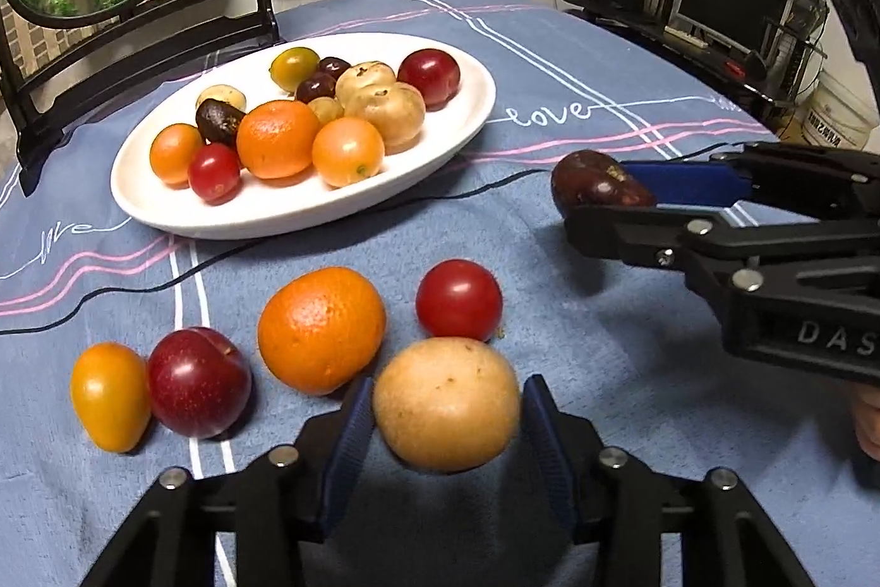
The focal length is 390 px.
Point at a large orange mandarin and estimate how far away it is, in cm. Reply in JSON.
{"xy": [322, 325], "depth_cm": 10.7}
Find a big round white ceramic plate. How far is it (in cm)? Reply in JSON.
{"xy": [168, 203], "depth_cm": 17.5}
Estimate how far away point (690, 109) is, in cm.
28.0
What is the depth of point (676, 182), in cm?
13.2
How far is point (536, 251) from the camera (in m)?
0.173
